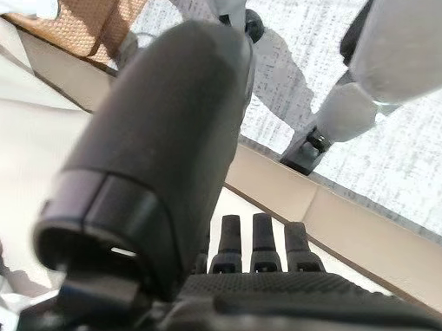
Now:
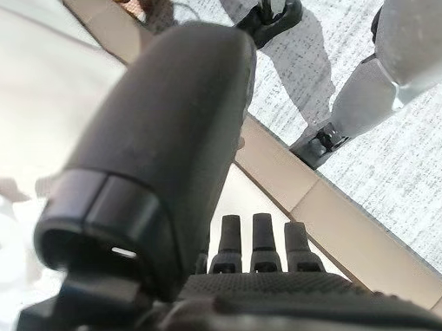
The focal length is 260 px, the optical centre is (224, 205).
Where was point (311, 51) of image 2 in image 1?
[280, 59]
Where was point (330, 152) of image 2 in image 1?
[323, 152]
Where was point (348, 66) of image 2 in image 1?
[319, 65]
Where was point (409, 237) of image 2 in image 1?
[421, 218]
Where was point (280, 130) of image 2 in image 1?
[268, 141]
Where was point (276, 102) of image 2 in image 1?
[258, 115]
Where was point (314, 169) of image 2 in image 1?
[310, 172]
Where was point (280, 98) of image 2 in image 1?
[261, 111]
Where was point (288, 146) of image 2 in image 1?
[280, 154]
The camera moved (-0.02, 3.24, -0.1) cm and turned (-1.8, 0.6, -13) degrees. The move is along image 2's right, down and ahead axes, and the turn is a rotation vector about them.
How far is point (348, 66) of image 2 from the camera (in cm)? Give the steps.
In image 1: (319, 65)
Lens distortion: small
Without the rotation = (319, 65) rotated by (1.8, -0.6, 13) degrees = (348, 80)
Shift in y = 80 - 66 = 14 px
Pixels from centre = 80 - 205 = -125 px
Depth = (focal length * move down - pixels from centre * move ahead) / shift = (260 * 3.24 - (-125) * (-0.1)) / 14 = (842.4 - 12.5) / 14 = 829.9 / 14 = 59.3 cm
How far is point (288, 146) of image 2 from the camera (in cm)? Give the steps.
In image 1: (280, 154)
Lens distortion: small
Without the rotation = (280, 154) rotated by (1.8, -0.6, 13) degrees = (288, 159)
Shift in y = 159 - 146 = 13 px
Pixels from centre = 159 - 205 = -46 px
Depth = (focal length * move down - pixels from centre * move ahead) / shift = (260 * 3.24 - (-46) * (-0.1)) / 13 = (842.4 - 4.6) / 13 = 837.8 / 13 = 64.4 cm
